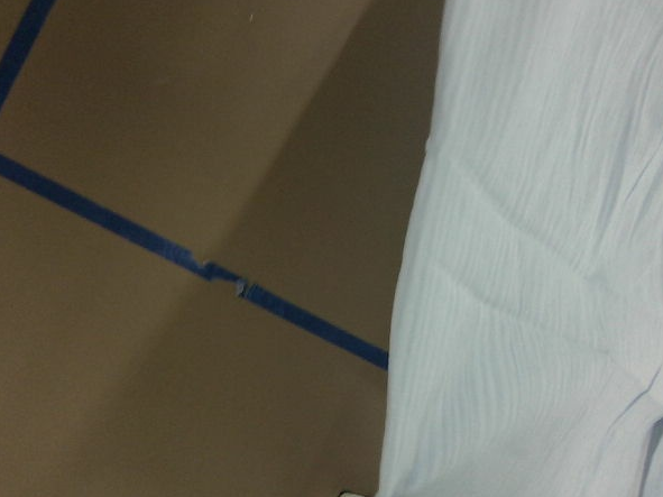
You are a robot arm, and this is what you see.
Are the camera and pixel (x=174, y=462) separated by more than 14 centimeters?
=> yes
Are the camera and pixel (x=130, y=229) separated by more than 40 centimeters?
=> no
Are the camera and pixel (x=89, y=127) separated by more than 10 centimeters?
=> yes
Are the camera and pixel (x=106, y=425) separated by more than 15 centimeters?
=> yes
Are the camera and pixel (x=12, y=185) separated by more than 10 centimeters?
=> yes
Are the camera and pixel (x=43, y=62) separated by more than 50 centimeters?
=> no
